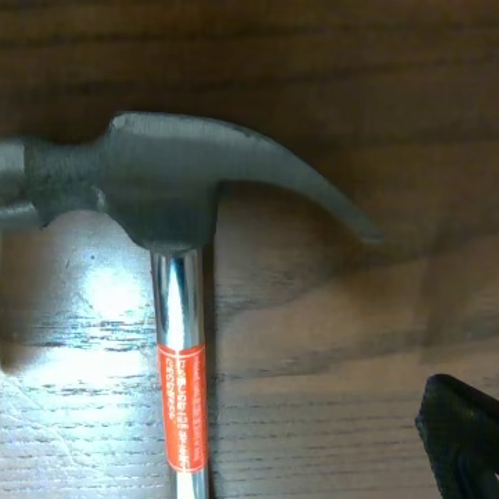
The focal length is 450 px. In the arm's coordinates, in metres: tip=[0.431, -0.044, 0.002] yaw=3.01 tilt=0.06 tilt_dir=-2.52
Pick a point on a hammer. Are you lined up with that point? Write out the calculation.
Hammer: at (144, 175)
Where the gripper would land: (200, 412)
Gap right in the picture ≈ -0.009 m
Gap up in the picture ≈ 0.051 m
Picture right, in the arm's axes = (cos(yaw), sin(yaw)) = (cos(3.01), sin(3.01)) = (-0.991, 0.131)
Picture up, in the arm's axes = (-sin(yaw), cos(yaw)) = (-0.131, -0.991)
Move = gap right × picture right + gap up × picture up = -0.009 × (-0.991, 0.131) + 0.051 × (-0.131, -0.991) = (0.002, -0.052) m
Target = tip + move = (0.431, -0.044) + (0.002, -0.052) = (0.433, -0.096) m
Distance to move = √(0.002² + (-0.052)²) = 0.052 m
Lined up (within 0.02 m)? 0.052 ≥ 0.02, so no
